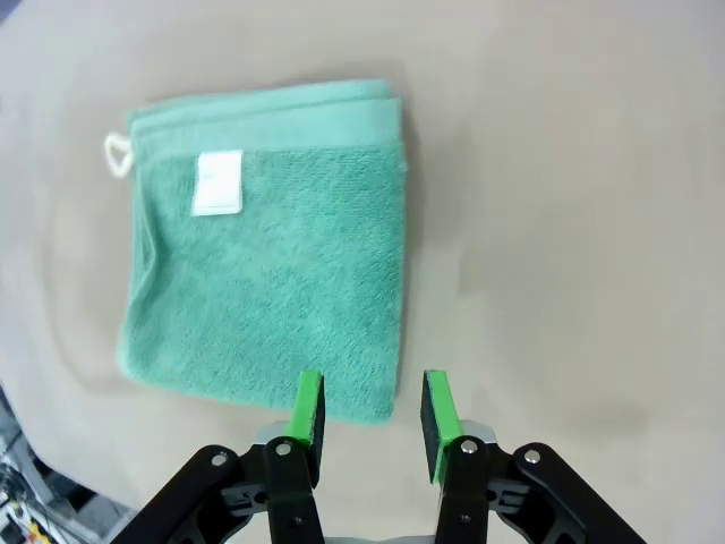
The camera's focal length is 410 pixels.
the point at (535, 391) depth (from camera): 20.7 cm.
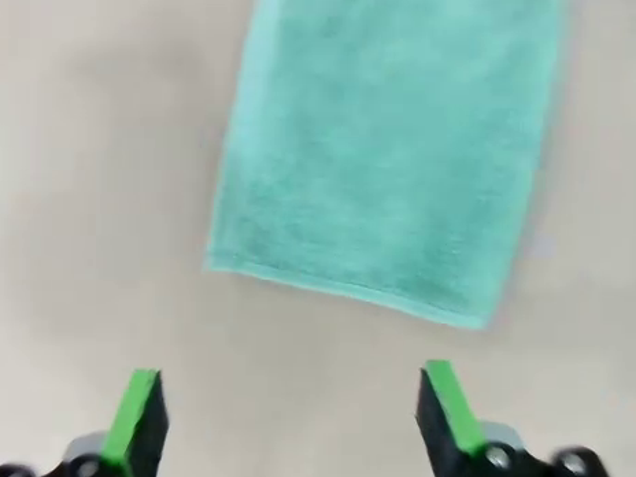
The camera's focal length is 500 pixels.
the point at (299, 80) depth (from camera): 26.7 cm.
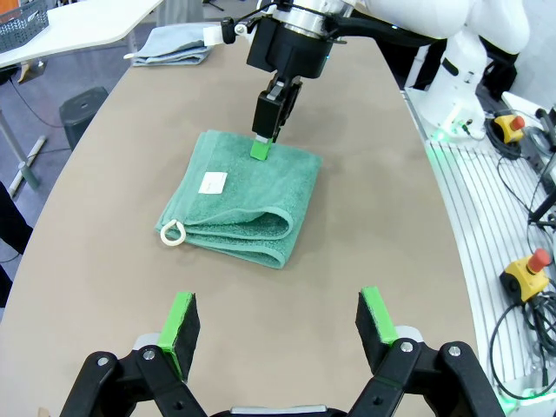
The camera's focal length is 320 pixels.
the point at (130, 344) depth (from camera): 28.7 cm.
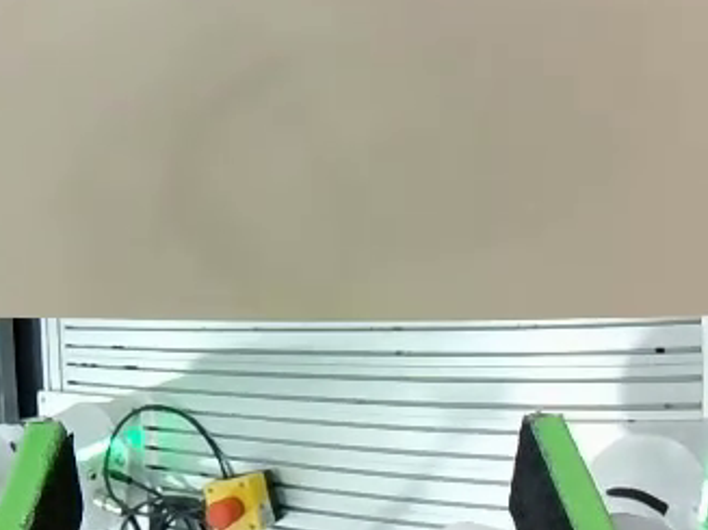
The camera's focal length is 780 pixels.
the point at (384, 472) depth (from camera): 94.1 cm.
